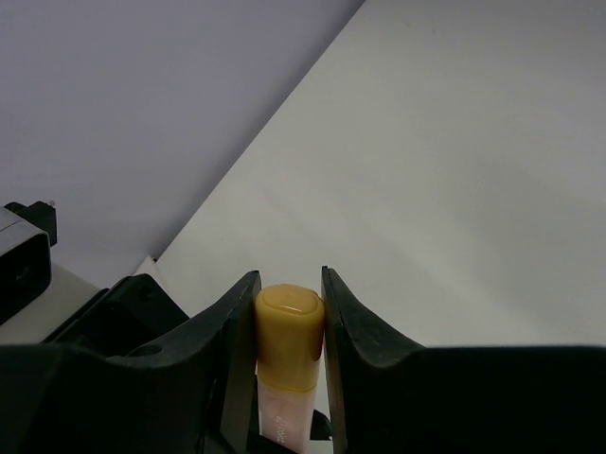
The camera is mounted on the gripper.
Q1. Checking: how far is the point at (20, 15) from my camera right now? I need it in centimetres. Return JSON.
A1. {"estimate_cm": 43.4}

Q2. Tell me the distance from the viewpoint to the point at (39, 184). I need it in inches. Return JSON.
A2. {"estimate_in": 21.1}

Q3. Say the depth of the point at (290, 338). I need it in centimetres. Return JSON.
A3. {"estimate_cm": 11.8}

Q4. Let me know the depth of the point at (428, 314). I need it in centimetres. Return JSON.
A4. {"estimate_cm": 36.0}

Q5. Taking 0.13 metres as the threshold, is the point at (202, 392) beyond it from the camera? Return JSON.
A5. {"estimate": false}

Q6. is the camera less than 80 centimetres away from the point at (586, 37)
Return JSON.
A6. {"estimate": true}

